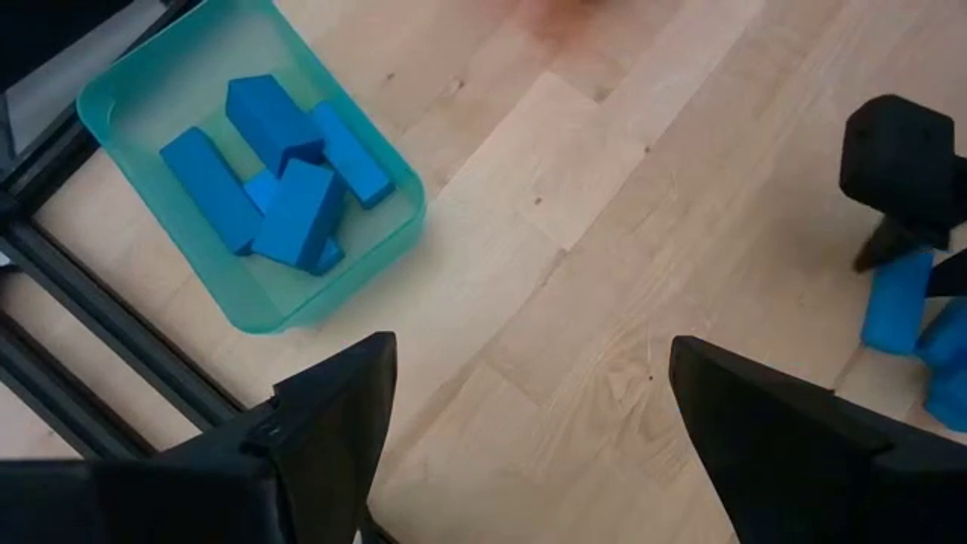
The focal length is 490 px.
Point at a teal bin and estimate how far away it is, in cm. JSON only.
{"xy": [123, 98], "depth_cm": 31.9}
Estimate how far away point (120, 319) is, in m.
0.300
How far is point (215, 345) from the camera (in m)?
0.316
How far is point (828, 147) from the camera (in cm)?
34.6
